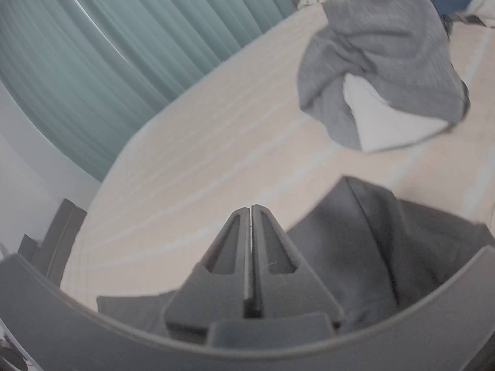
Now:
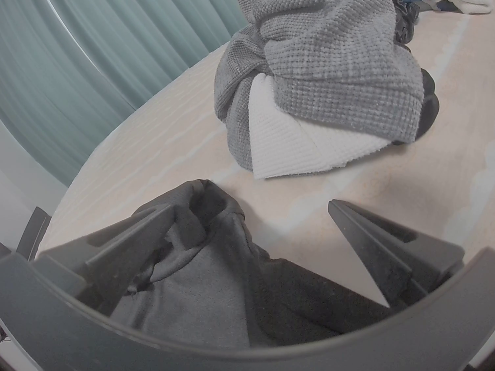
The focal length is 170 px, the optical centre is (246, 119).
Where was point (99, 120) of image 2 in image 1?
[129, 114]
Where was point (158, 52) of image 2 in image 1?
[188, 46]
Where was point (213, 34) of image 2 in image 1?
[240, 24]
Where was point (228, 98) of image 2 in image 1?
[317, 92]
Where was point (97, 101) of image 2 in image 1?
[128, 96]
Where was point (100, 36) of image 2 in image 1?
[128, 32]
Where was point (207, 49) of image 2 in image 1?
[236, 39]
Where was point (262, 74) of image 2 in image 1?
[351, 75]
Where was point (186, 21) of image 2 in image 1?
[215, 14]
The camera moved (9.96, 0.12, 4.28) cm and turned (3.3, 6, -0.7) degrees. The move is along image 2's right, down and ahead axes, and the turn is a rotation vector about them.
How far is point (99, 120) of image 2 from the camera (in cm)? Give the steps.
Match in image 1: (129, 114)
Lens distortion: too large to triangulate
Depth by eye ≈ 127.3 cm
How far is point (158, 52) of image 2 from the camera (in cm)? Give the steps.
Match in image 1: (188, 46)
Lens distortion: too large to triangulate
Depth by eye ≈ 116.0 cm
